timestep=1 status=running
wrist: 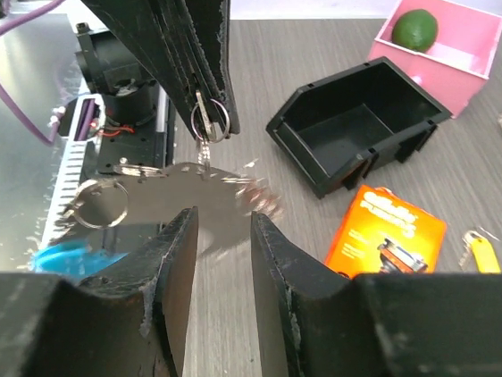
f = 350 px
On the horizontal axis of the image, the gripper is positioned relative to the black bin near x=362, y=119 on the left.
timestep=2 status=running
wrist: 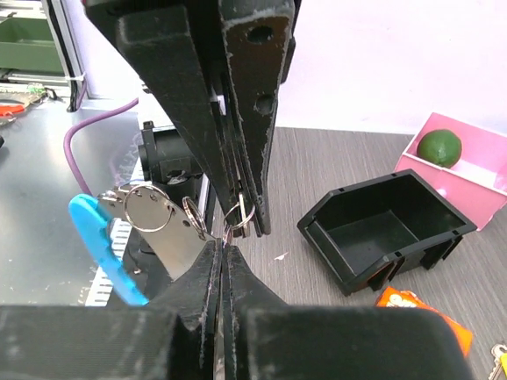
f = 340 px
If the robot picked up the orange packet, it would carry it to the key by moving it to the right in the frame.
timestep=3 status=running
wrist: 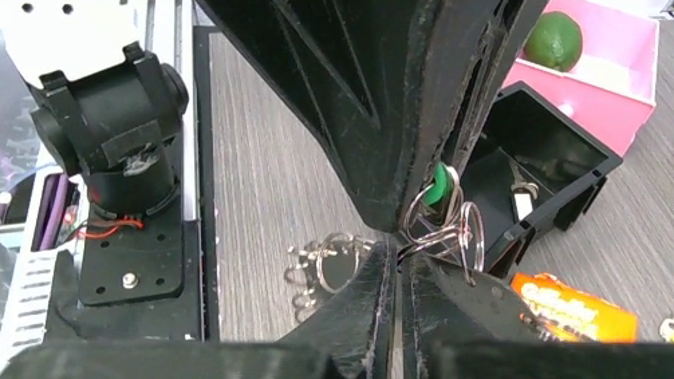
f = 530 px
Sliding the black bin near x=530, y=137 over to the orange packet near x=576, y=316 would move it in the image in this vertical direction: down.
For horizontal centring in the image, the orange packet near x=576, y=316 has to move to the left.
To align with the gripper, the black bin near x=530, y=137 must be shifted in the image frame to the left.
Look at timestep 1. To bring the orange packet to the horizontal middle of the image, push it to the left.
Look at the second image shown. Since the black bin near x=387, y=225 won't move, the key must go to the left in the image to meet it.
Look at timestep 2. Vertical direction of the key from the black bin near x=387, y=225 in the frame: down
